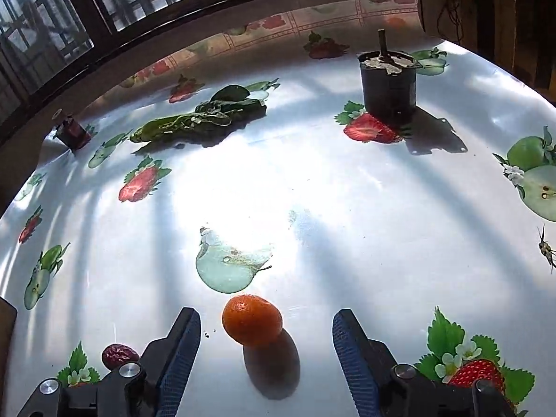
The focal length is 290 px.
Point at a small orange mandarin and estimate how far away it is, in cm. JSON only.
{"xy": [251, 326], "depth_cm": 14.3}
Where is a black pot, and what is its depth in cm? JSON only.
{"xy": [387, 85], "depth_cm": 23.0}
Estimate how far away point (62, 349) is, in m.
0.202
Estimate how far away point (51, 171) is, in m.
0.511
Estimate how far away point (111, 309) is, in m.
0.213
